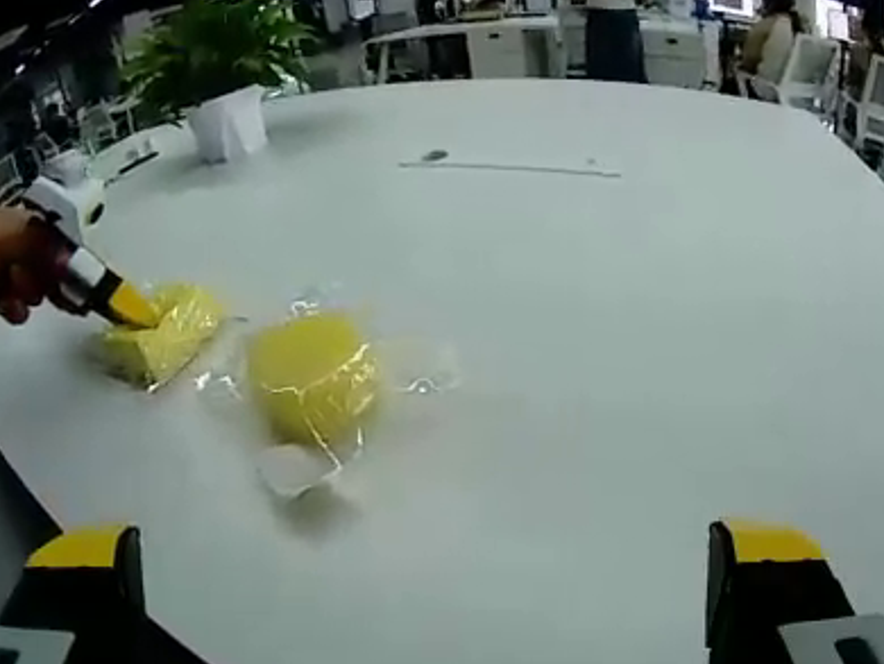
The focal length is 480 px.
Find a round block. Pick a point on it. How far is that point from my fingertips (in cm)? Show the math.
Where the fingertips would meet: pixel (465, 518), depth: about 12.8 cm
Round block: pixel (313, 379), depth: about 25.6 cm
Forward = object depth - fingertip depth = 25.6 - 12.8 = 12.8 cm
Right of the fingertips: about -7.2 cm
Down from the fingertips: about -2.5 cm
Distance = sqrt(forward^2 + right^2 + down^2) = sqrt(12.8^2 + (-7.2)^2 + (-2.5)^2) = 14.9 cm
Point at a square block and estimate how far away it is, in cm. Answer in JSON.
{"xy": [168, 332], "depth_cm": 33.7}
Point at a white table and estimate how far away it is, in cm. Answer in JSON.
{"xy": [672, 307], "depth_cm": 32.2}
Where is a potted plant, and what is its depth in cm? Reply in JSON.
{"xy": [221, 60], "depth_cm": 69.6}
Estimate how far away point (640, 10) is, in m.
2.119
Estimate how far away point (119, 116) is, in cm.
486.2
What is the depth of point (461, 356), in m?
0.314
